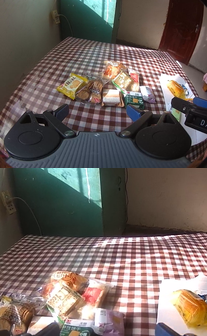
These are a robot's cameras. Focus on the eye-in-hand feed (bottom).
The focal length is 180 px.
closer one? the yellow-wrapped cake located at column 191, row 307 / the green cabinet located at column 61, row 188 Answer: yellow-wrapped cake
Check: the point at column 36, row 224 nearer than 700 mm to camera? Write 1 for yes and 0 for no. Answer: 0
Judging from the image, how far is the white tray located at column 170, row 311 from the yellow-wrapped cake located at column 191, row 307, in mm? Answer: 57
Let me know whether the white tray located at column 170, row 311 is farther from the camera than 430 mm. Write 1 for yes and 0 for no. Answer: 0
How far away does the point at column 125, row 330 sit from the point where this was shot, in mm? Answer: 292
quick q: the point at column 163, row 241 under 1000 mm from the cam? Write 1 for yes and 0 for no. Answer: 1
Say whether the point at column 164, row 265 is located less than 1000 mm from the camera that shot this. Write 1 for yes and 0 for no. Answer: 1
